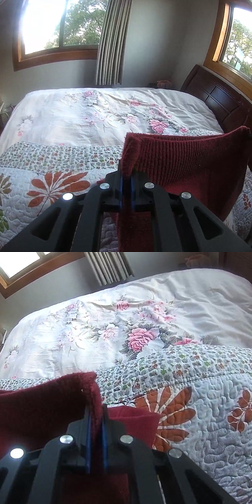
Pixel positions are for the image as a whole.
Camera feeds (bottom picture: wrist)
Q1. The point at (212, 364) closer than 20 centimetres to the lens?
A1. No

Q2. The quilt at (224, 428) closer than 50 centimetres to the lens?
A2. Yes

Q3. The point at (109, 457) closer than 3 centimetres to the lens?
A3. No

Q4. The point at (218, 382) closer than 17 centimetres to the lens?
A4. No

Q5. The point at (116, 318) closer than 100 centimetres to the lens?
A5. Yes

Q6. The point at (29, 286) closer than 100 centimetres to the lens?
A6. No

